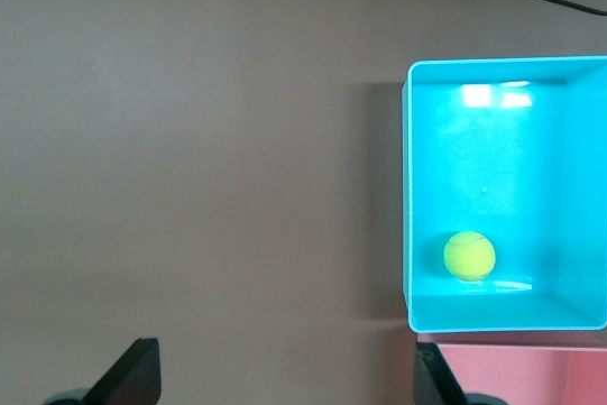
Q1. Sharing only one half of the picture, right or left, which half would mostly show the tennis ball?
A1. right

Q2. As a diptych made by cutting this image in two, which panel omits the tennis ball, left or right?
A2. left

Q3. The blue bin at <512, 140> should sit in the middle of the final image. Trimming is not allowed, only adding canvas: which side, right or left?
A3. right

